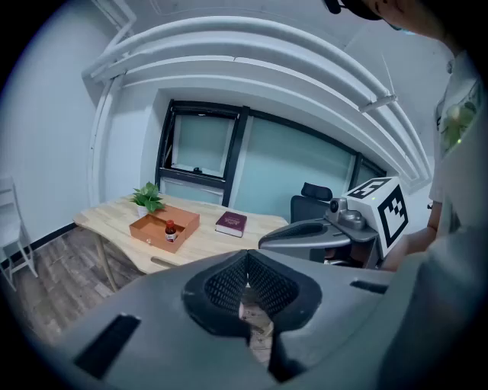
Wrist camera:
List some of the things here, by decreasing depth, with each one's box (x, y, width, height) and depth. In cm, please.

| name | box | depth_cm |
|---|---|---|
| black office chair | [291, 183, 41, 40] | 107.4 |
| dark red book | [216, 212, 31, 26] | 66.8 |
| green potted plant | [130, 182, 34, 36] | 49.9 |
| orange box | [130, 205, 70, 48] | 47.2 |
| brown bottle | [165, 220, 11, 22] | 41.7 |

